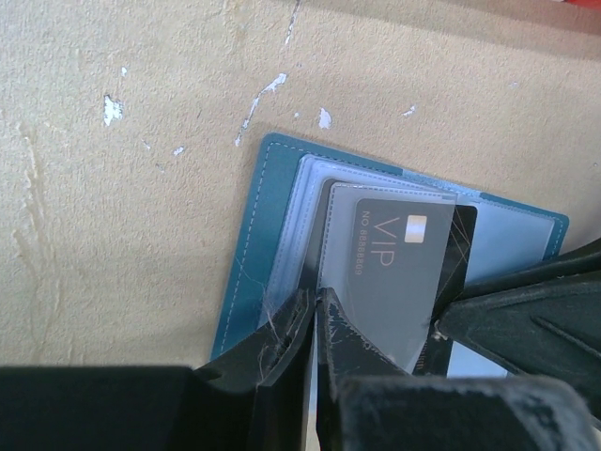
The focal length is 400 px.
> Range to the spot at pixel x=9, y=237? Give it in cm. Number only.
13.1
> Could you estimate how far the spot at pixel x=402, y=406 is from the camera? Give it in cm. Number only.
3.0
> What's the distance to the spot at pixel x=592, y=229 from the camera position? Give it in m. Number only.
0.207
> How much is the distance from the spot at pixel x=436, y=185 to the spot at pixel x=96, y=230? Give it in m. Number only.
0.131
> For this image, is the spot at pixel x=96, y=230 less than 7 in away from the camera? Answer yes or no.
yes
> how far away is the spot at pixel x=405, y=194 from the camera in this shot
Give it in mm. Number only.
158
